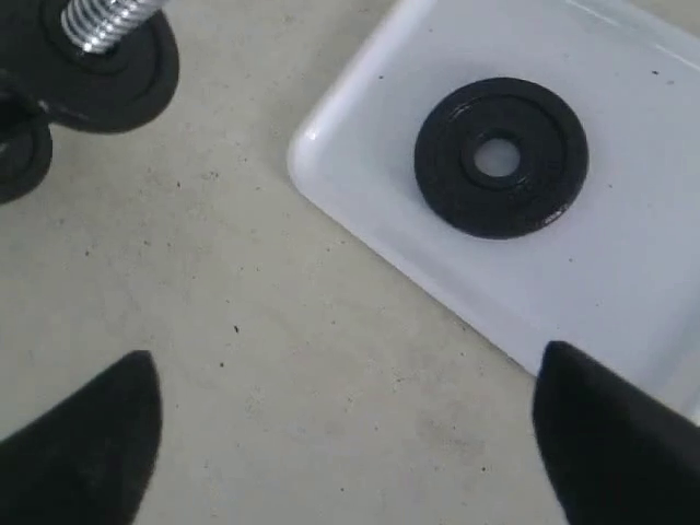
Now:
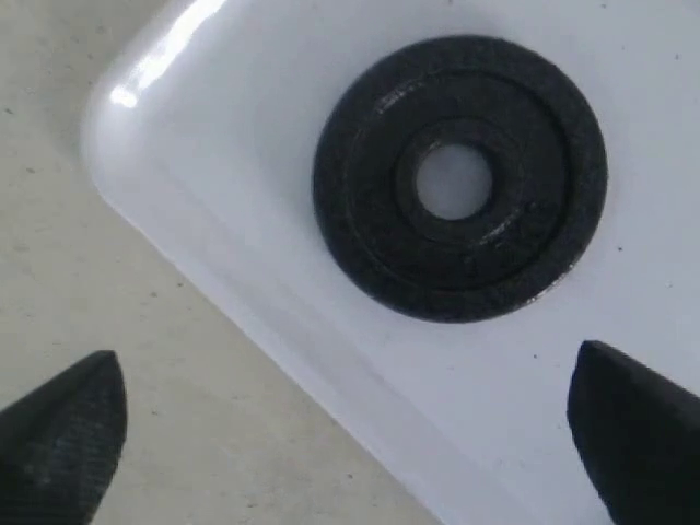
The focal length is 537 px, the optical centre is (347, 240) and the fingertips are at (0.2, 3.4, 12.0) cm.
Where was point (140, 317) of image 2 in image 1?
[321, 264]
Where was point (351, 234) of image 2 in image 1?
[438, 190]
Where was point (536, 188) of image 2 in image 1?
[545, 154]
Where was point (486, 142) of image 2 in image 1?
[512, 133]
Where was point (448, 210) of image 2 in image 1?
[496, 172]
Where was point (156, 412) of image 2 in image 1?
[334, 322]
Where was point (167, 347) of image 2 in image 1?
[338, 280]
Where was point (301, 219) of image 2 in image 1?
[408, 187]
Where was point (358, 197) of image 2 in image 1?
[440, 169]
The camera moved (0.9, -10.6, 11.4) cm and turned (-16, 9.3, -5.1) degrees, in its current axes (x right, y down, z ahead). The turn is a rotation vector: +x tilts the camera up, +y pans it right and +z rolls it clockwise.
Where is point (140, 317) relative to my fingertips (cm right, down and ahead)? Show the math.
Match in image 1: (321, 264)
Lens distortion: small
Corrected for the turn = (321, 264) rotated by (16, -9.3, 5.1) degrees = (234, 104)
Shift in y = 104 - 317 = -213 px
Pixels from centre = 104 - 240 = -136 px
Depth = (focal length * move down - pixels from centre * move ahead) / shift = (537 * (-10.6) - (-136) * 11.4) / (-213) = (-5692.2 - (-1550.4)) / (-213) = -4141.8 / (-213) = 19.4 cm
Right of the camera = (x - centre x) * depth / focal length = (140 - 347) * 19.4 / 537 = -7.5 cm
Down from the camera = (y - centre y) * depth / focal length = (317 - 240) * 19.4 / 537 = 2.8 cm
Offset = (right, down, depth) - fingertips = (-7.5, 2.8, 19.4) - (0.2, 3.4, 12.0) = (-7.7, -0.6, 7.4) cm
Would the fingertips close on that exact spot? no
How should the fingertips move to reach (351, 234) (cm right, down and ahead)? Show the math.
Match in image 1: (438, 190)
Lens distortion: small
Corrected for the turn = (438, 190) rotated by (16, -9.3, 5.1) degrees = (364, 37)
Shift in y = 37 - 234 = -197 px
Pixels from centre = 37 - 240 = -203 px
Depth = (focal length * move down - pixels from centre * move ahead) / shift = (537 * (-10.6) - (-203) * 11.4) / (-197) = (-5692.2 - (-2314.2)) / (-197) = -3378 / (-197) = 17.1 cm
Right of the camera = (x - centre x) * depth / focal length = (351 - 347) * 17.1 / 537 = 0.1 cm
Down from the camera = (y - centre y) * depth / focal length = (234 - 240) * 17.1 / 537 = -0.2 cm
Offset = (right, down, depth) - fingertips = (0.1, -0.2, 17.1) - (0.2, 3.4, 12.0) = (-0.1, -3.6, 5.1) cm
Would the fingertips close on that exact spot? no
